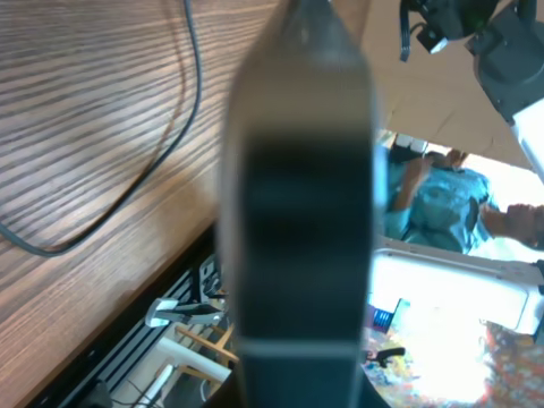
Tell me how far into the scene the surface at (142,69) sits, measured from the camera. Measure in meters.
Estimated at 0.253 meters.
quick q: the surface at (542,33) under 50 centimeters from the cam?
yes
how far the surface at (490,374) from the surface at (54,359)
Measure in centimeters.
It comes to 324.8 centimeters.
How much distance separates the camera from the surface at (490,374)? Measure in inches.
Looks like 105.3 inches.
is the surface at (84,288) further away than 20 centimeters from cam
yes
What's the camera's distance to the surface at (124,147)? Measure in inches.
Around 10.4 inches.
